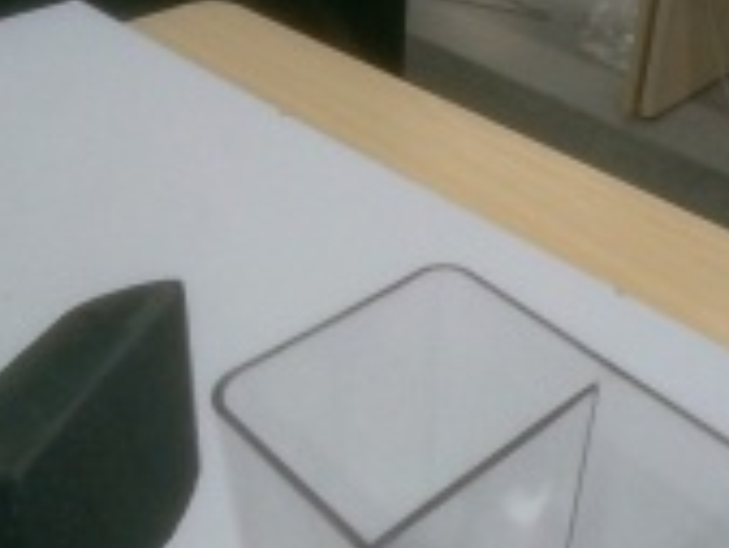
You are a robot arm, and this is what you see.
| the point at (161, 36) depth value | 22.5 inches. |
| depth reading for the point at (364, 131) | 19.1 inches. |
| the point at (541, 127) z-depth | 69.7 inches. |
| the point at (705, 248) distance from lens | 15.9 inches. |
